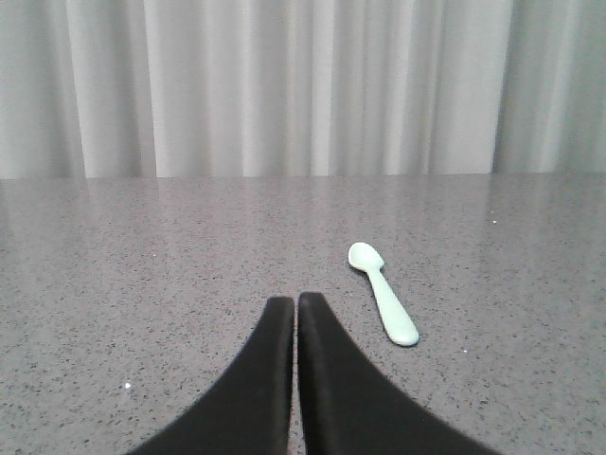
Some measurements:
The estimated depth of the spot at (42, 282) from the camera is 423 millimetres.
Depth comparison of the spot at (479, 260) and the spot at (108, 147): the farther is the spot at (108, 147).
Of the spot at (505, 239) and the spot at (280, 396), the shallower in depth is the spot at (280, 396).
